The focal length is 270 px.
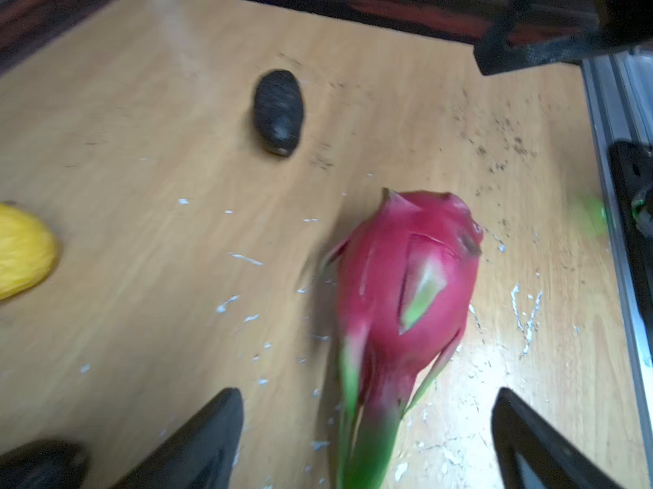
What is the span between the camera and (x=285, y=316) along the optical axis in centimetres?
20.8

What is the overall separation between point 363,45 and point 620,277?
15.34 inches

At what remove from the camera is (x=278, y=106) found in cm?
25.4

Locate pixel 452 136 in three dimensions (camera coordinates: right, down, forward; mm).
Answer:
(141, -112, 290)

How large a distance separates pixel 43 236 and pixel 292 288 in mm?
182

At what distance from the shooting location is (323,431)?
17.2cm

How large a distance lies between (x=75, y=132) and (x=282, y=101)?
224mm

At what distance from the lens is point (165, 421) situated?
0.596 ft

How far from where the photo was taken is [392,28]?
417 mm

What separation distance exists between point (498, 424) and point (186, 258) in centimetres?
23.0

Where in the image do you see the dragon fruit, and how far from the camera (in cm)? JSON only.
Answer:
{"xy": [409, 280], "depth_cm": 14.1}

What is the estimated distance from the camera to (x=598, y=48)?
0.118 meters

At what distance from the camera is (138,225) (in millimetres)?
253

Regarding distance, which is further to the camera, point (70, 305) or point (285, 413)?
point (70, 305)

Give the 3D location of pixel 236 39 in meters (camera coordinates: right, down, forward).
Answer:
(-0.120, -0.264, 0.394)

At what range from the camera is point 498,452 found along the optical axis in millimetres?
83

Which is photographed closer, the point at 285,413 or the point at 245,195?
the point at 285,413
